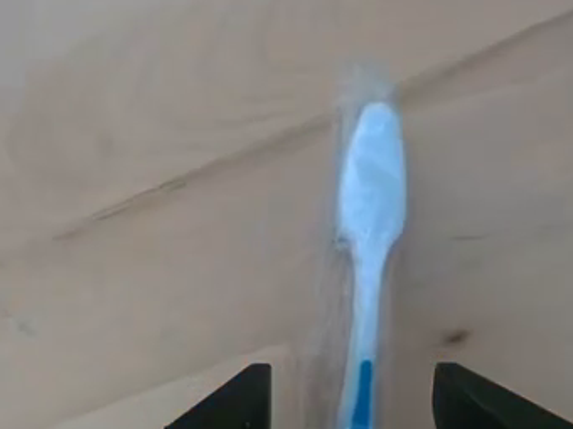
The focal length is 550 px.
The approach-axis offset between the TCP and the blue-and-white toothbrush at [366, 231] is 20 millimeters.
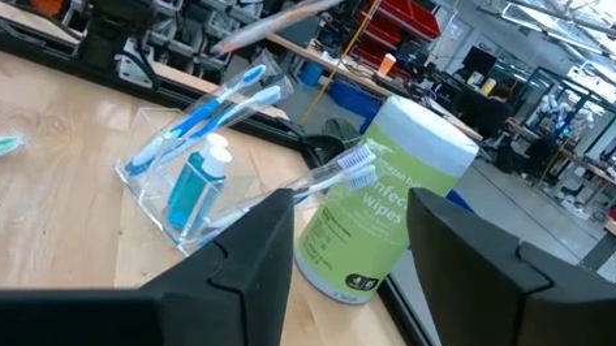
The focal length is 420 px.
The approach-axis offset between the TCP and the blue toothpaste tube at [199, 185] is 258 millimeters.
